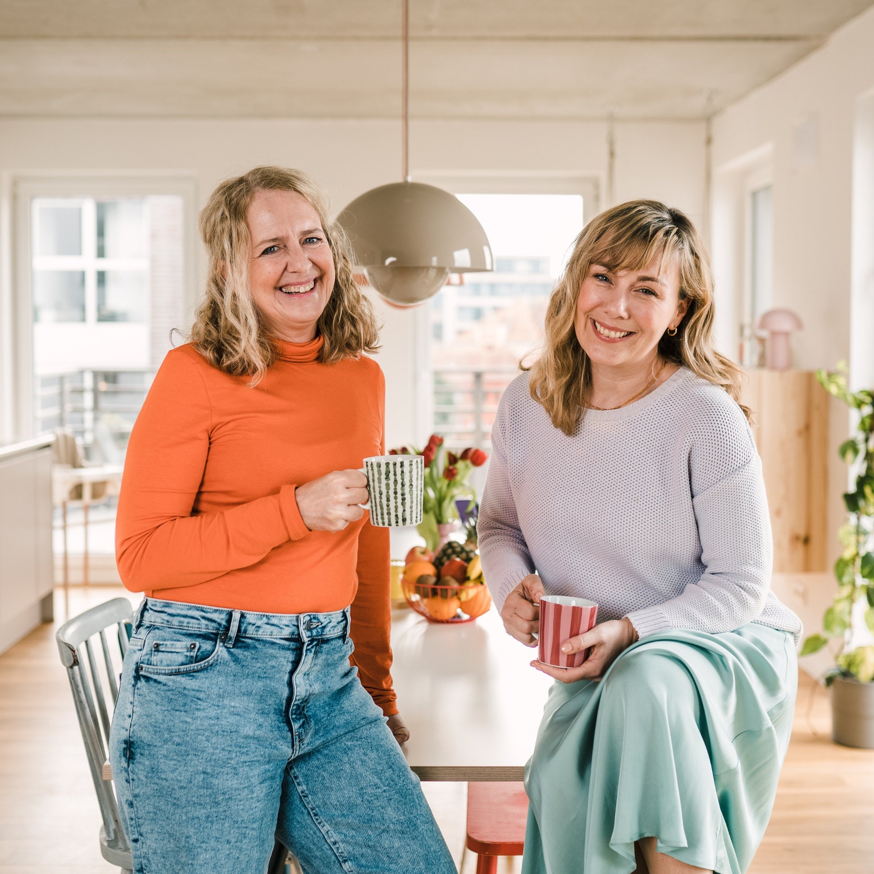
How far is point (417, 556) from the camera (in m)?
2.182
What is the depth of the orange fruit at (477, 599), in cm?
205.5
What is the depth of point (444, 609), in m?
2.043
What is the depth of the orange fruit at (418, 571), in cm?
206.8
